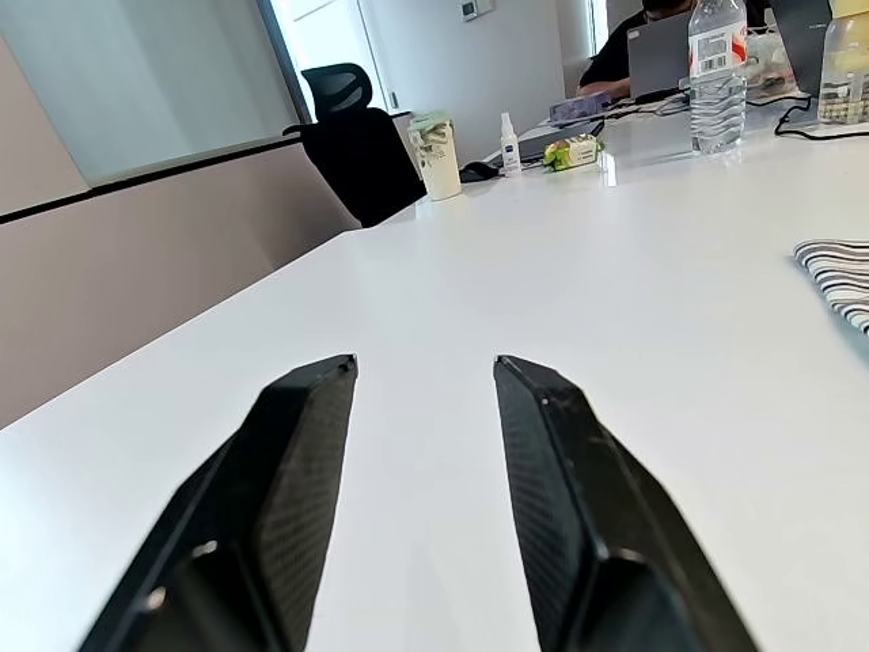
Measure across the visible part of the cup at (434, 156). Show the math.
Real size ≈ 7.8 cm
Edges: (416, 161), (455, 151)
Size in the image = √((455 − 416)² + (161 − 151)²) = 40 px
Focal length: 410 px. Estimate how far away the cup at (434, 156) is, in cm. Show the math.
Distance = focal length × real size / size in the image = 410 × 7.8 / 40 = 80.0 cm
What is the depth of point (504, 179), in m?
0.83
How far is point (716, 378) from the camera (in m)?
0.21
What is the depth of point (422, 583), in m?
0.16
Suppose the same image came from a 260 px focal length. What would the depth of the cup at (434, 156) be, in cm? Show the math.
Distance = focal length × real size / size in the image = 260 × 7.8 / 40 = 50.7 cm
